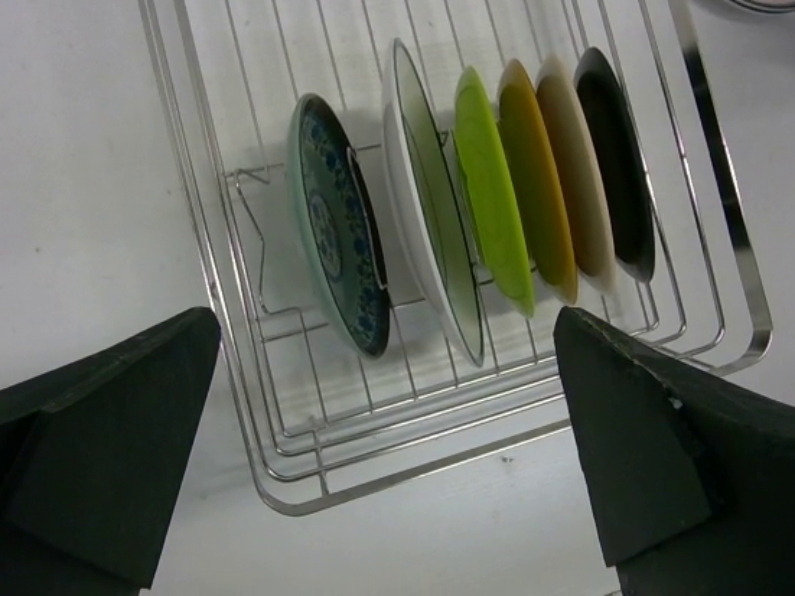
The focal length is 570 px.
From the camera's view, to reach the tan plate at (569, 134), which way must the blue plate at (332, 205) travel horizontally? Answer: right
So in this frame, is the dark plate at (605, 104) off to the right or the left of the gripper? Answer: right
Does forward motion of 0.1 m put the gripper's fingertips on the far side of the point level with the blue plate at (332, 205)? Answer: no
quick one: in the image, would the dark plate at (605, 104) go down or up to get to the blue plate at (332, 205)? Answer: down
